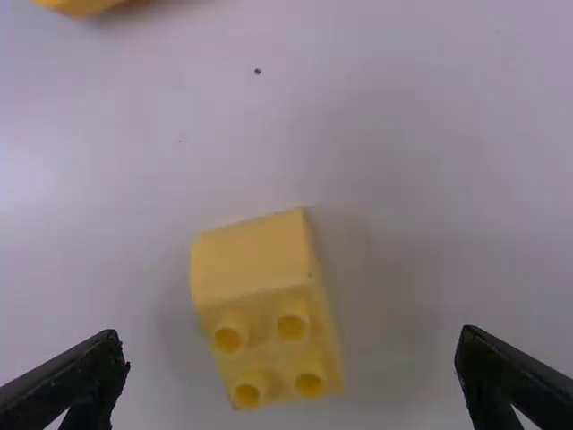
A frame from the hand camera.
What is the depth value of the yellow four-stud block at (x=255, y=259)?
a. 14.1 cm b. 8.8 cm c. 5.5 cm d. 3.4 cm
b

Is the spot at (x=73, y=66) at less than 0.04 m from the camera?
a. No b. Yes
a

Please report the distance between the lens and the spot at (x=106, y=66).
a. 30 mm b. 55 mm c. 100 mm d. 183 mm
c

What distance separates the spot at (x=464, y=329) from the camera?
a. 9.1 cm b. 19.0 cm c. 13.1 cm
a

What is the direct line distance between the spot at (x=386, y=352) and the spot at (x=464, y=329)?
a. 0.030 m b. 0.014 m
a

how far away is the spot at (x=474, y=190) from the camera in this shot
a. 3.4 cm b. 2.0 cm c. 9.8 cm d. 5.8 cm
c

